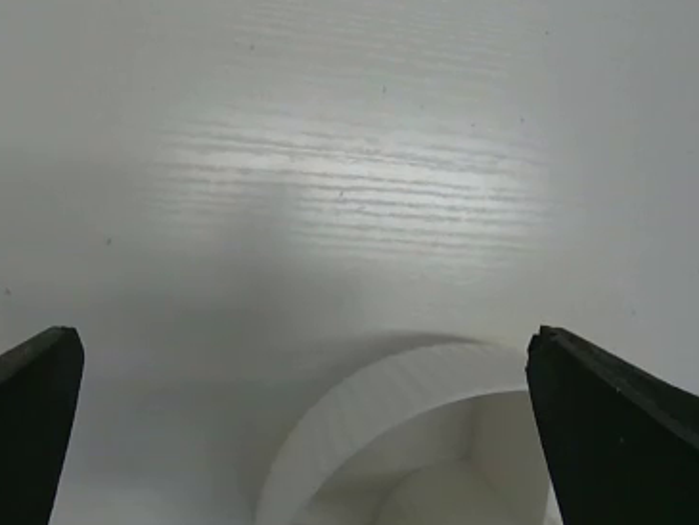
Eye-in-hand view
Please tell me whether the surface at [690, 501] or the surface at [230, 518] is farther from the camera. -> The surface at [230, 518].
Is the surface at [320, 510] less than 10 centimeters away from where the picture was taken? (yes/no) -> No.
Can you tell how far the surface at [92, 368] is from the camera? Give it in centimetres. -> 28.0 centimeters.
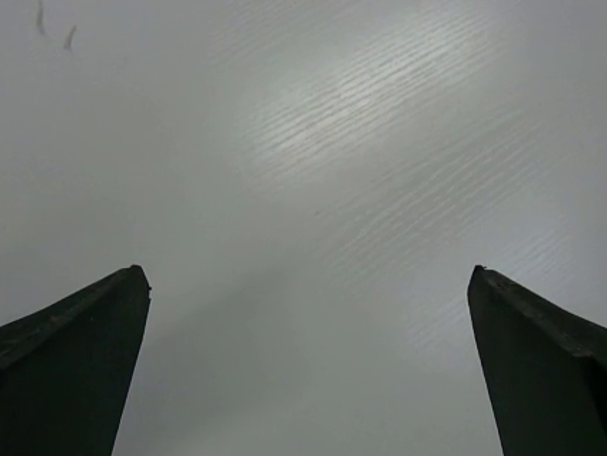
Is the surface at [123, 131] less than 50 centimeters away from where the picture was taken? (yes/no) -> Yes.
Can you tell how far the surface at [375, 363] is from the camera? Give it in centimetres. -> 33.6 centimeters.
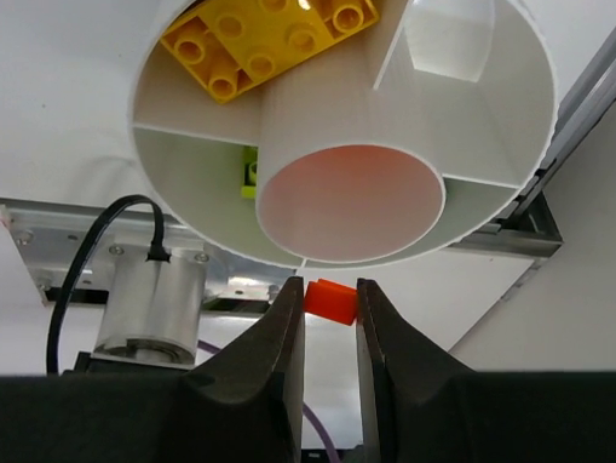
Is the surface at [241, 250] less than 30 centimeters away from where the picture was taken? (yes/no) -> Yes.
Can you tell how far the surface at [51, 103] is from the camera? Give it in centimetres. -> 26.4 centimeters.
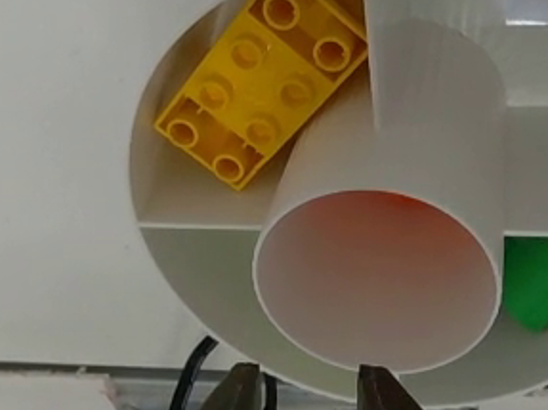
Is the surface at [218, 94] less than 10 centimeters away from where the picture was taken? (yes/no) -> No.
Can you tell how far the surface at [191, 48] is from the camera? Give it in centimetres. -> 20.4 centimeters.
